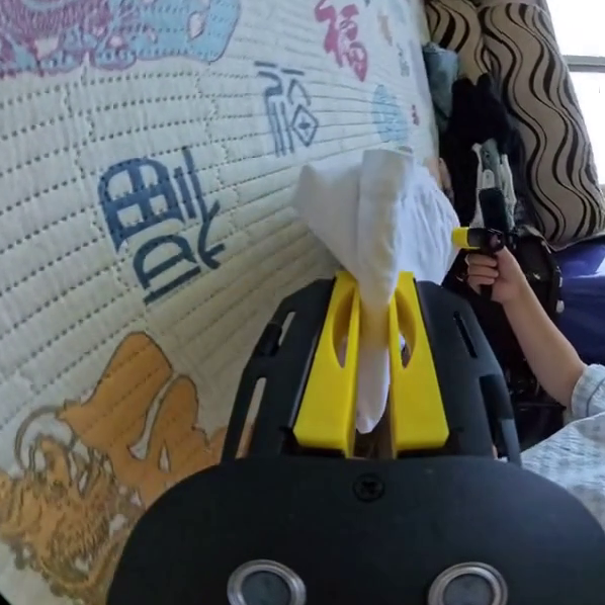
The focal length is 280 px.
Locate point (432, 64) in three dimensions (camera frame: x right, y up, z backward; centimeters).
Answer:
(34.5, 70.6, -59.0)

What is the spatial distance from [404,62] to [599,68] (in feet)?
5.09

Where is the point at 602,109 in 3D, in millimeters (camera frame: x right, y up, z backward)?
(1576, 1041, -705)

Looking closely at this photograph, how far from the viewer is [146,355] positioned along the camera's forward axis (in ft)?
0.48

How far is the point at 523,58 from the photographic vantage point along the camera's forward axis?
599mm

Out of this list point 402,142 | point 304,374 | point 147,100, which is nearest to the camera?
point 304,374

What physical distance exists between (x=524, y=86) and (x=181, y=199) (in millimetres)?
1282

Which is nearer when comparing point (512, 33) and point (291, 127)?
point (291, 127)

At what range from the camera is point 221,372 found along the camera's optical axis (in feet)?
0.62

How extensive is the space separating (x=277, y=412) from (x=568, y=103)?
140.2 cm

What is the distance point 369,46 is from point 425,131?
0.34 metres

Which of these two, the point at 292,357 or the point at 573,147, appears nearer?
the point at 292,357

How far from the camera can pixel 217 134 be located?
159 millimetres

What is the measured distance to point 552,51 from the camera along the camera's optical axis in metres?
0.52

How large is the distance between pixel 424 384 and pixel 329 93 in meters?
0.29

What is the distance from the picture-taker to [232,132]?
167 millimetres

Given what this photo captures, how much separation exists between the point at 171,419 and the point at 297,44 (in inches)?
11.99

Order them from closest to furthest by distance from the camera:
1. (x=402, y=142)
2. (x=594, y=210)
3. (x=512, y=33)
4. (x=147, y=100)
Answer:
(x=147, y=100)
(x=402, y=142)
(x=512, y=33)
(x=594, y=210)

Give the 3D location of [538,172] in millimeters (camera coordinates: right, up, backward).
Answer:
(921, 511, -785)

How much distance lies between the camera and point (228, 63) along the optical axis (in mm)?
149

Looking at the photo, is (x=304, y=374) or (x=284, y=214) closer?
(x=304, y=374)

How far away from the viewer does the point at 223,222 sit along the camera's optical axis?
177mm

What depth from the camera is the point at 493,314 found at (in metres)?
0.83
